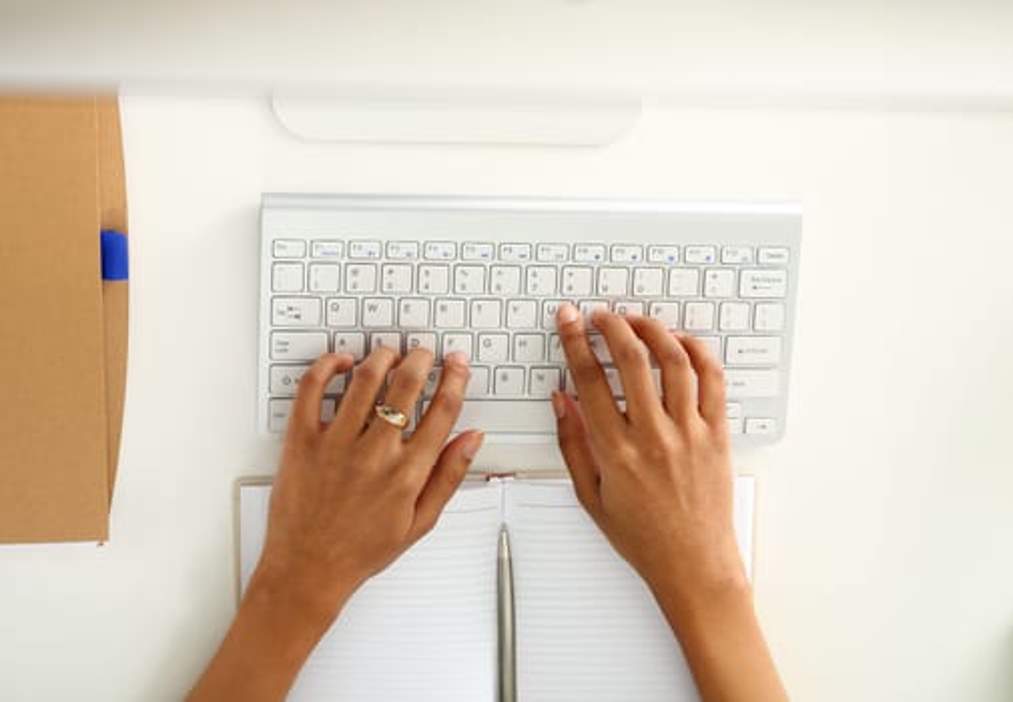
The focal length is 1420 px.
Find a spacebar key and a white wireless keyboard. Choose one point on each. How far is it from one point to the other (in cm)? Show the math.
Spacebar key: pixel (506, 416), depth: about 76.1 cm
White wireless keyboard: pixel (522, 291), depth: about 74.8 cm
Offset in the image plane: about 6.7 cm
Depth offset = 76.1 - 74.8 = 1.3 cm
Straight-line distance = sqrt(offset in the image plane^2 + depth offset^2) = sqrt(6.7^2 + 1.3^2) = 6.8 cm
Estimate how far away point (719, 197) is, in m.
0.758
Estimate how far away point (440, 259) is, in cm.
74.2
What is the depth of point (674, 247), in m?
0.751
